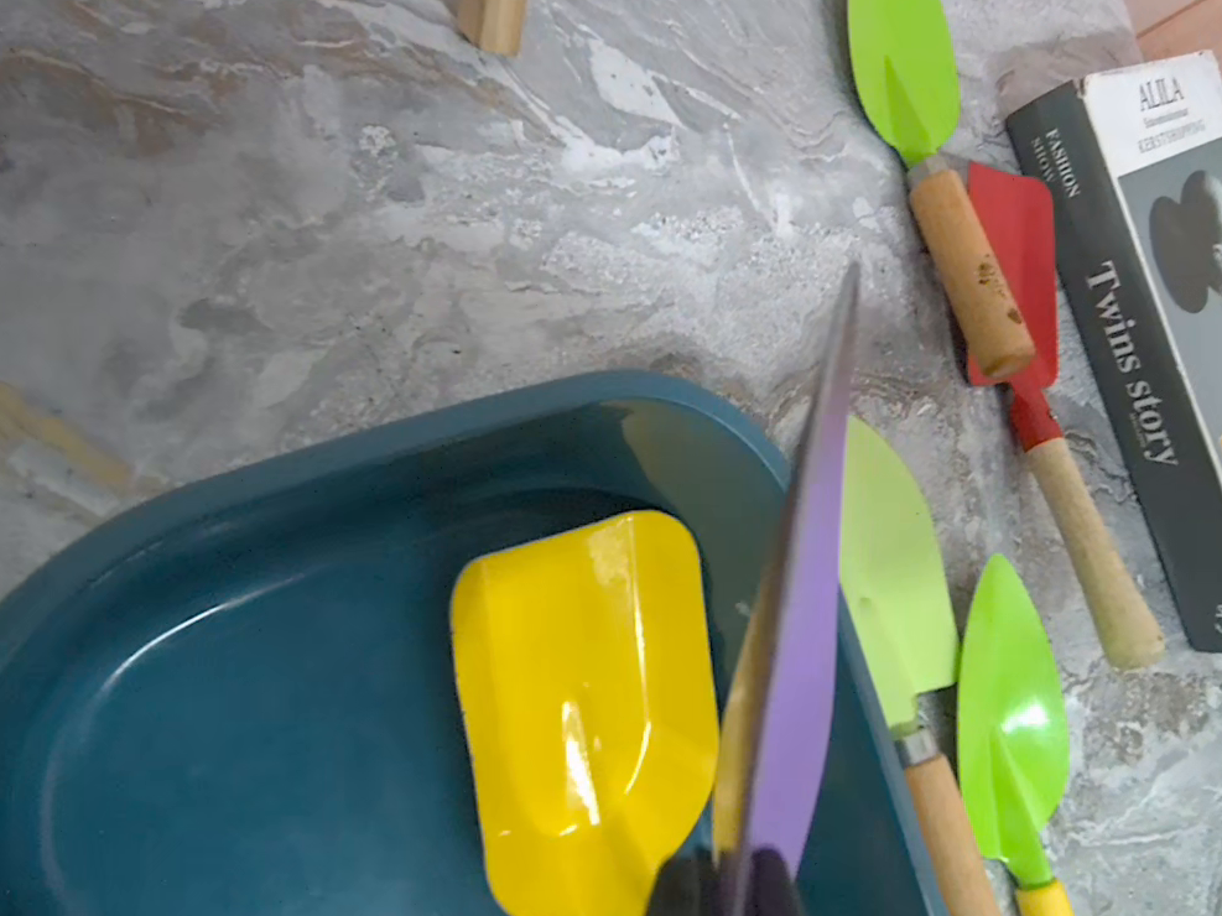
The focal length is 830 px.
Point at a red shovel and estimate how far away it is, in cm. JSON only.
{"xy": [1008, 201], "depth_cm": 37.1}
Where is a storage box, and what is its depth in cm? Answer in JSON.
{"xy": [1174, 279], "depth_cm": 40.6}
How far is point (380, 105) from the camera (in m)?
0.22
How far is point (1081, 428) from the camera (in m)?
0.40
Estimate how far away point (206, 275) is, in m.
0.18
